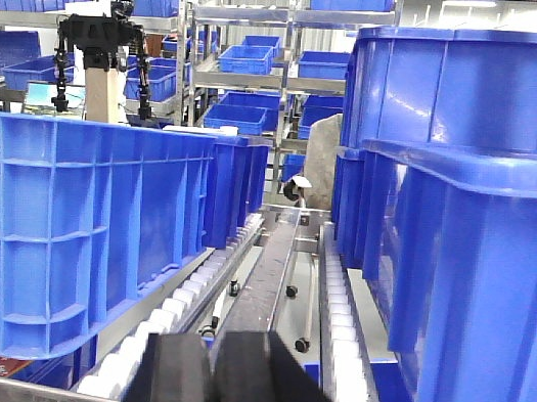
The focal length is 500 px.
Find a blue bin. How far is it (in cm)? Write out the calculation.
Pixel: (31, 227)
Opposite edges: (26, 359), (48, 117)
Size in pixels = √((48 − 26)² + (359 − 117)²) = 243 px
Actual size ≈ 15.6 cm
Distance = focal length × actual size / size in pixels = 500 × 15.6 / 243 = 32.1 cm
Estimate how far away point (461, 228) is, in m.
0.263
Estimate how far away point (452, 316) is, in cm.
27.4
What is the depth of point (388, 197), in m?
0.540
